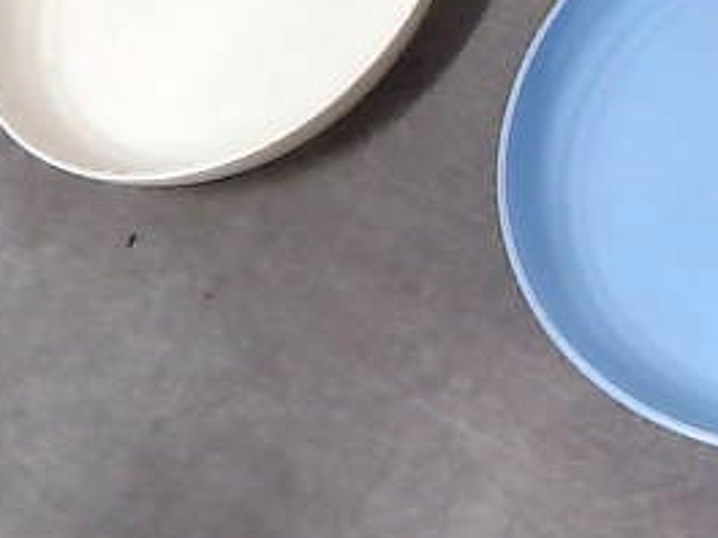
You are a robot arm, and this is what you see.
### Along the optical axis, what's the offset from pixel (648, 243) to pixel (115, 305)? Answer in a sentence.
Relative to the camera, pixel (115, 305) is deeper than pixel (648, 243) by 8.8 centimeters.

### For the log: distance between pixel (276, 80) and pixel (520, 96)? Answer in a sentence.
The real-world distance between pixel (276, 80) and pixel (520, 96) is approximately 10.7 centimeters.

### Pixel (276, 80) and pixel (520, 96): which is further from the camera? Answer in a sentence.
Of the two, pixel (276, 80) and pixel (520, 96), the farther is pixel (276, 80).

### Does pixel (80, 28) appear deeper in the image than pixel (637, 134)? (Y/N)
Y

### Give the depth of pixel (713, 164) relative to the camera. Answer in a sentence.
The distance from the camera to pixel (713, 164) is 37.2 centimeters.

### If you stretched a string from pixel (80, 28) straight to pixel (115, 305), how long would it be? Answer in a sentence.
The distance separating pixel (80, 28) and pixel (115, 305) is roughly 12.1 centimeters.

